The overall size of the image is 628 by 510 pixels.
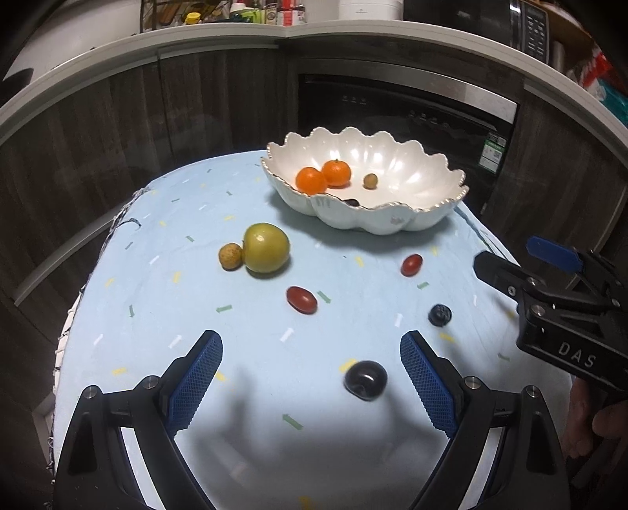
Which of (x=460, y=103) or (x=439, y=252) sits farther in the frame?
(x=460, y=103)

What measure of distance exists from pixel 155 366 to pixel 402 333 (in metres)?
0.208

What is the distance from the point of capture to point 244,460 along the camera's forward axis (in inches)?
4.52

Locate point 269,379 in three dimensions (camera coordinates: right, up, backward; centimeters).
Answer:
(-2.8, -8.1, -16.0)

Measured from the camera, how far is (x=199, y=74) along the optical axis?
38.5 cm

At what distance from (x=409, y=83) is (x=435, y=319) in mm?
503

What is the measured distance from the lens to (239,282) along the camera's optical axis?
0.224 meters

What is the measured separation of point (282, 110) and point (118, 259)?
0.646 meters

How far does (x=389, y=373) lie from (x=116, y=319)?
25.5 cm

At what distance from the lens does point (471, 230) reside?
0.938 ft

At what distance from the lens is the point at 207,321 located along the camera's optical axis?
19.2cm

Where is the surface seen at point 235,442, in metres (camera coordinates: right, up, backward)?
(-0.048, -0.116, -0.124)

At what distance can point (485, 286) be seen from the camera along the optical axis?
0.713ft

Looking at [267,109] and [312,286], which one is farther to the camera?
[267,109]

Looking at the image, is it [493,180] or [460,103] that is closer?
[460,103]

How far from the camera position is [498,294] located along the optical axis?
209 millimetres

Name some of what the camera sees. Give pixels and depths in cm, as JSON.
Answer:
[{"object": "small brown fruit", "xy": [230, 256], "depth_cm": 22.6}, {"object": "blue cloth", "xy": [176, 235], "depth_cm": 27.1}, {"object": "dark grape", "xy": [366, 380], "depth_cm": 14.0}, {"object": "blueberry", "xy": [439, 315], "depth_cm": 18.5}, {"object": "white scalloped bowl", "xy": [415, 176], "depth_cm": 35.0}, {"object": "green apple", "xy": [266, 253], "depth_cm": 20.8}]

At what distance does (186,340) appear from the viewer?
6.96 inches
